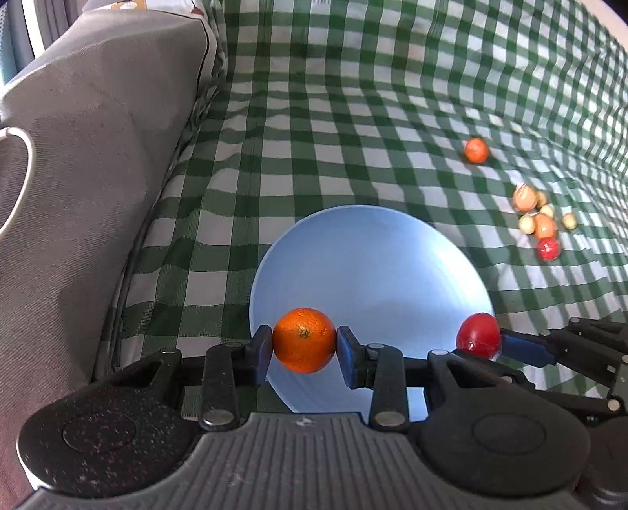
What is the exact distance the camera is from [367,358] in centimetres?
10.2

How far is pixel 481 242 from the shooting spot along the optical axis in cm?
28.0

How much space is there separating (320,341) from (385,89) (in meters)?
0.458

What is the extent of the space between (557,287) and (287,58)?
51.8 centimetres

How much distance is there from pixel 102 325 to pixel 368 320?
0.195 meters

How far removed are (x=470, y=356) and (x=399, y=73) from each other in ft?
1.671

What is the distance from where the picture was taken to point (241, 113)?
1.134ft

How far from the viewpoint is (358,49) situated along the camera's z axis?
39.3 cm

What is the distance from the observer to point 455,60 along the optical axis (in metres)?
0.392

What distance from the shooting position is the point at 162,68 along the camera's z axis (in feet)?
0.688

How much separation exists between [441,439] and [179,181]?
0.960 ft

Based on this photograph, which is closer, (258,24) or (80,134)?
(80,134)

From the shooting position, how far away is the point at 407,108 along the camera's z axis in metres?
0.405

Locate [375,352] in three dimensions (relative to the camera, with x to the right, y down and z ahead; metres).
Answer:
(0.025, 0.033, 0.101)

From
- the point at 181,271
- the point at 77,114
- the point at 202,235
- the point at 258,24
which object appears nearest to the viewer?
the point at 77,114

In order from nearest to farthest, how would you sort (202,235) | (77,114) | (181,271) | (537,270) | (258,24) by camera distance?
1. (77,114)
2. (181,271)
3. (202,235)
4. (537,270)
5. (258,24)

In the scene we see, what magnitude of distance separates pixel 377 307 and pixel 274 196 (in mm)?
141

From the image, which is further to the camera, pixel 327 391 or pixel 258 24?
pixel 258 24

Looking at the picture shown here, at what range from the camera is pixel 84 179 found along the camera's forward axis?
0.136 meters

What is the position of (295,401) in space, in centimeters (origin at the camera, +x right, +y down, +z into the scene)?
(-0.6, 8.2, 15.8)

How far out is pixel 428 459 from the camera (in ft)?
0.147

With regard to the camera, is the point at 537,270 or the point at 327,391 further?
the point at 537,270

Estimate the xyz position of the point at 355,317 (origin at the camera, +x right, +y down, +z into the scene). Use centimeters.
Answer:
(3.6, 4.2, 21.4)
